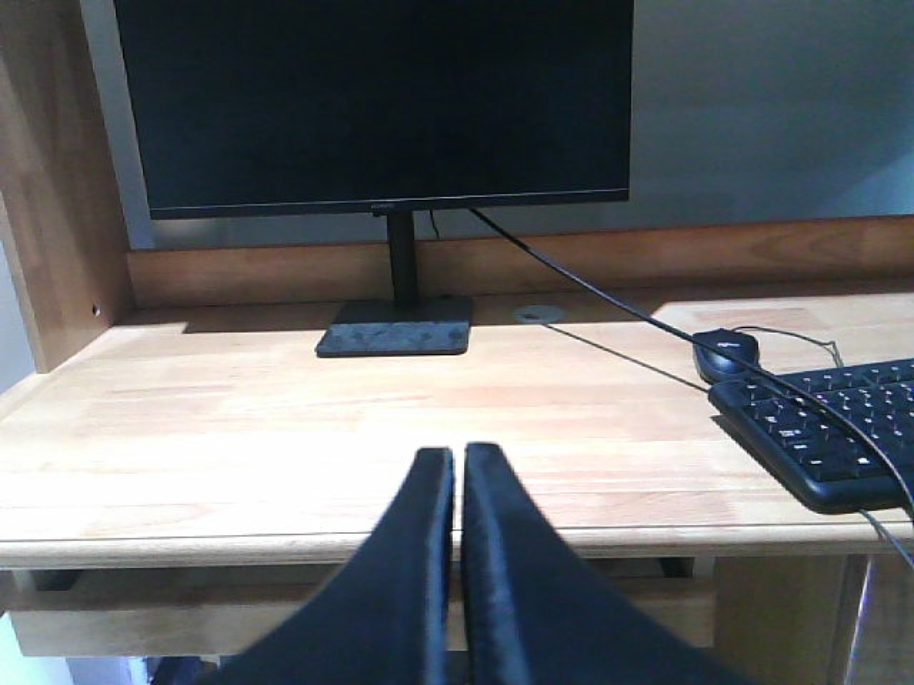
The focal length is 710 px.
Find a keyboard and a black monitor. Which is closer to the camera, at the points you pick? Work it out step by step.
Keyboard: at (829, 430), depth ≈ 53.8 cm
Black monitor: at (374, 100), depth ≈ 75.3 cm
Compare the depths: 53.8 < 75.3
Closer to the camera: keyboard
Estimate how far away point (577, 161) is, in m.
0.76
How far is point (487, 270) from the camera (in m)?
0.96
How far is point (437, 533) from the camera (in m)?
0.09
